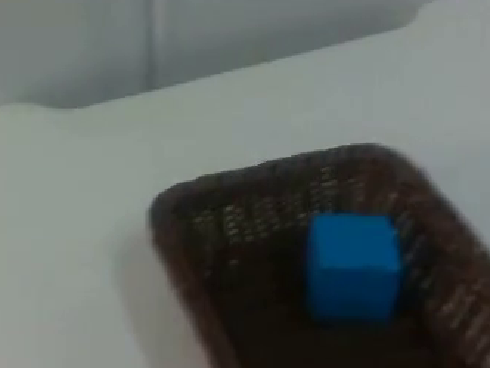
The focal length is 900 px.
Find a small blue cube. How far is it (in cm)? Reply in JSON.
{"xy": [353, 265], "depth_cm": 56.0}
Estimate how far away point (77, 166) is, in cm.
73.4
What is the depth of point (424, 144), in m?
0.747
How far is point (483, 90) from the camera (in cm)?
80.0
